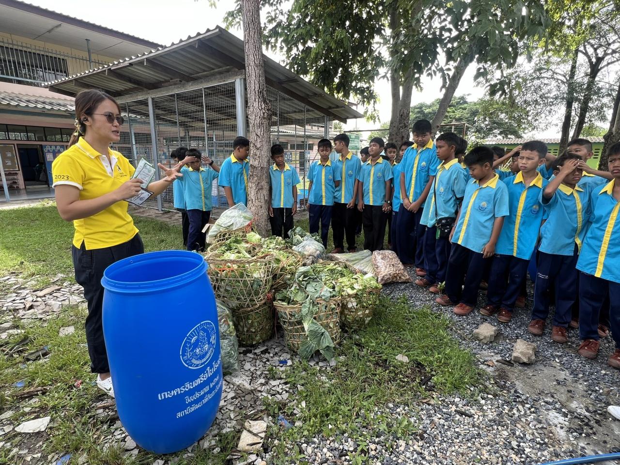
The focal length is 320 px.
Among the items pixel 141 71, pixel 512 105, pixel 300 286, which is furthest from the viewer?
pixel 141 71

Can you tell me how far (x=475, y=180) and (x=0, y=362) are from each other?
4531mm

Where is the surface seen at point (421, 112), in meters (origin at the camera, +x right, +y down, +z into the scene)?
(12.50, -13.47, 35.44)

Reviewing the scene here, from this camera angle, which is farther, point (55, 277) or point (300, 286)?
point (55, 277)

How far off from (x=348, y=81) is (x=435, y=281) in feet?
19.1

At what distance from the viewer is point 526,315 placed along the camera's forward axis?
3.34m

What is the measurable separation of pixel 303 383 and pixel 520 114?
16232 mm

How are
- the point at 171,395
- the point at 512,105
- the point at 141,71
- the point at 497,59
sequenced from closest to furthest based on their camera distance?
the point at 171,395 < the point at 497,59 < the point at 512,105 < the point at 141,71

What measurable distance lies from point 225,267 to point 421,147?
10.4 feet

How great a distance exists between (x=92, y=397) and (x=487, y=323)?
3281 millimetres

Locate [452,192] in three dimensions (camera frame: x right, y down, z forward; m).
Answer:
(1.67, -0.47, 3.71)

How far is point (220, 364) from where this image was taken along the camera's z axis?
5.82ft

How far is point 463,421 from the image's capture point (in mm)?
1995

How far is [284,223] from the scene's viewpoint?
5289mm

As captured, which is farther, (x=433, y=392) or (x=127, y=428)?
(x=433, y=392)

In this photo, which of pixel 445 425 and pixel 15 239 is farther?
pixel 15 239

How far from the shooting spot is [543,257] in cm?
297

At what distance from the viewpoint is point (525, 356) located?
2533 millimetres

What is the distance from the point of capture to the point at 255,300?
8.34ft

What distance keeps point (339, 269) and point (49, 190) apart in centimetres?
1436

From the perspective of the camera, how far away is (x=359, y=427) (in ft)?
6.34

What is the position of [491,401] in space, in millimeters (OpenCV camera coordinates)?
(1235, 1153, 2156)

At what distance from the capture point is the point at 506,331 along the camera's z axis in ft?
10.0
